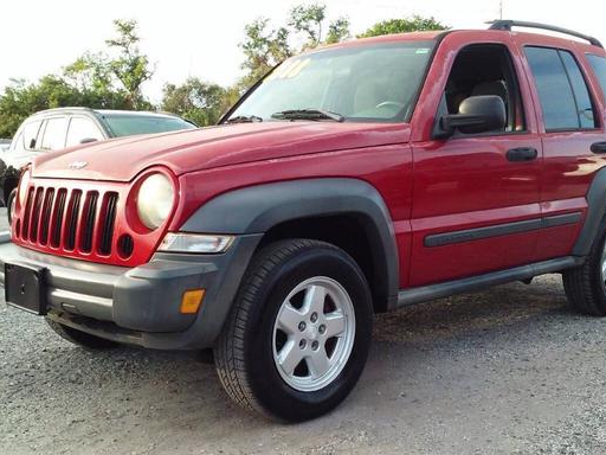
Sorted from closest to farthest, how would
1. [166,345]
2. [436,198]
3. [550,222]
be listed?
[166,345]
[436,198]
[550,222]

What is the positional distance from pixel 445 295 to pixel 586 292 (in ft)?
5.09

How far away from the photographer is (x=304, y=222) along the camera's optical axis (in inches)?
137

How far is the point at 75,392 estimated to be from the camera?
12.2 feet

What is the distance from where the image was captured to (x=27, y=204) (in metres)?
3.72

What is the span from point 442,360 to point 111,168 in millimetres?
2109

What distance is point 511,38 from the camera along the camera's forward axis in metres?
4.61

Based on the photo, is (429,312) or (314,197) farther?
(429,312)

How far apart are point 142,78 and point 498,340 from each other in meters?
41.6

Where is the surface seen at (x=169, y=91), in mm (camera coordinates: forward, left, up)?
(49564, 8870, 9034)

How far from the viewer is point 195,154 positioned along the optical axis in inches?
123

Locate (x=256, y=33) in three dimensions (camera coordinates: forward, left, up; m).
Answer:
(46.83, 2.95, 12.22)

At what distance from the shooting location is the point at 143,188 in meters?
3.12

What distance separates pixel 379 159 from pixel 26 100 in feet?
134

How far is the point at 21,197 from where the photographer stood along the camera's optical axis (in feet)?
12.6

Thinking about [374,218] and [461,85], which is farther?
[461,85]

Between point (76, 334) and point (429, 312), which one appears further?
point (429, 312)

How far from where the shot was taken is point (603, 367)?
400cm

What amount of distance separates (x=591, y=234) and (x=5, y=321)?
13.1 ft

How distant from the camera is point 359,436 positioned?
10.2 feet

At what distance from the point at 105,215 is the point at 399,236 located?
1403 millimetres

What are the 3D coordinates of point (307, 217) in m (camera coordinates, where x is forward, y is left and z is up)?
(3.30, -0.02, 0.04)

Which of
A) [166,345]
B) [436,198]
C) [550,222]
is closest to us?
[166,345]
